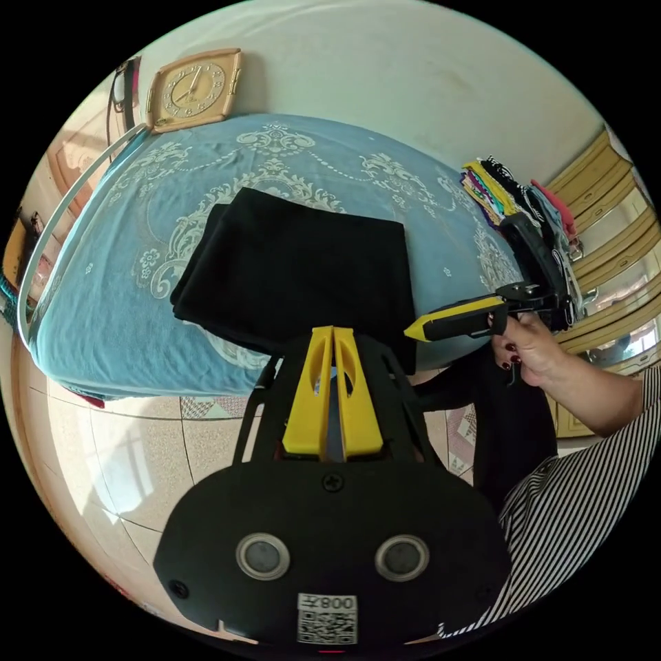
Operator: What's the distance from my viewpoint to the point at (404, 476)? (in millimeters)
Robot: 48mm
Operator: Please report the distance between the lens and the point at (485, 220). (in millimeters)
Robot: 812mm
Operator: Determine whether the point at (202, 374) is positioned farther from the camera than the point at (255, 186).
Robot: no
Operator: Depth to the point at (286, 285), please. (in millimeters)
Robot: 321mm
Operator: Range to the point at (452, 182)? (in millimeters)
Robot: 837mm
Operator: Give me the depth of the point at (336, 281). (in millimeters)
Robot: 369mm
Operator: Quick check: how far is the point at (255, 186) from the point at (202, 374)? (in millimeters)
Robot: 494mm
